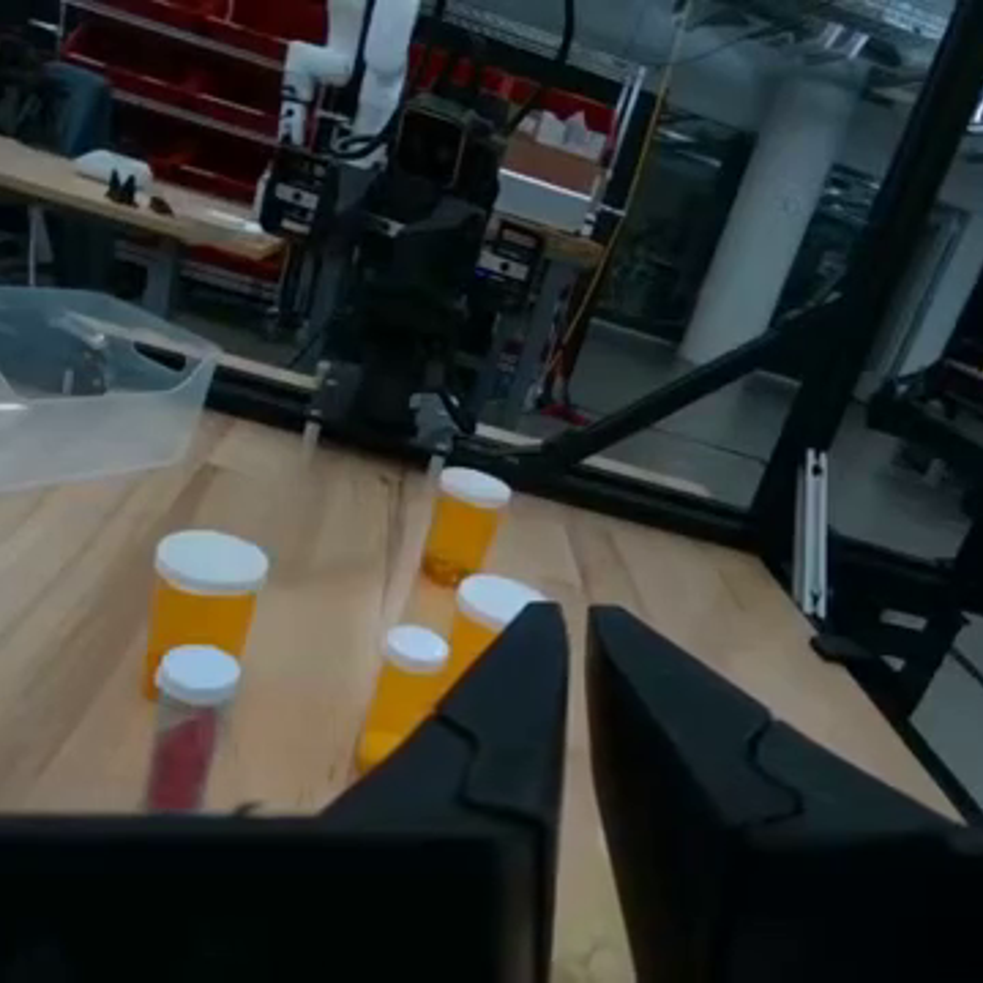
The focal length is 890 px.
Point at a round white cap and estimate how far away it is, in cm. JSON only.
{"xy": [197, 670], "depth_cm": 30.2}
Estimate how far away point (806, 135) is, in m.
4.773
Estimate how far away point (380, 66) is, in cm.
221.6
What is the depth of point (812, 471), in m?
0.767
